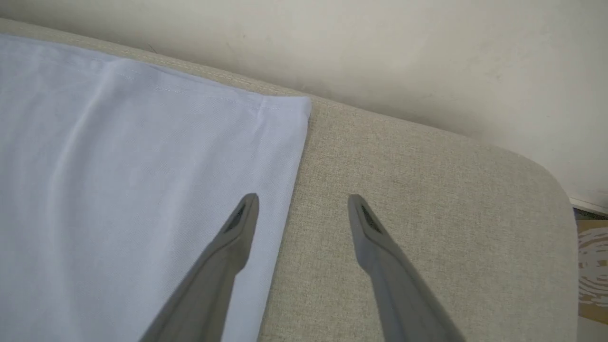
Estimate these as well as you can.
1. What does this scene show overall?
Two gripper fingers reach in from the bottom of the view above a flat surface with a rounded corner. A piece of pale cloth lies spread over the left part of the surface. A plain, light wall runs along the far side.
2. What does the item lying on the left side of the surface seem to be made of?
It seems to be made of soft woven or knitted fabric.
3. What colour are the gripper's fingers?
The gripper's fingers are grey.
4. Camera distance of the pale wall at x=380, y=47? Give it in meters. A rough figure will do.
0.27 metres
